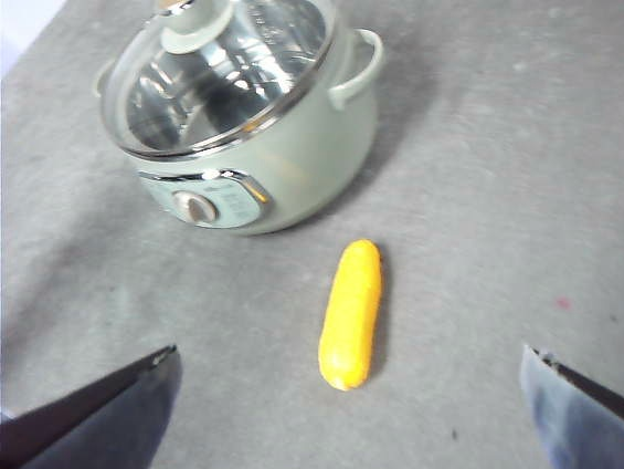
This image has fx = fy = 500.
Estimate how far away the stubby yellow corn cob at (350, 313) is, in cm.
43.7
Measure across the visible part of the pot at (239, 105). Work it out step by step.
True span ≈ 24.9 cm
Opposite edges: (103, 117), (376, 117)
Apparent span = 376 − 103 = 273 px
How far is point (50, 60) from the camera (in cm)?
80.3
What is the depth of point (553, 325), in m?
0.387
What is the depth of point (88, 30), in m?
0.812
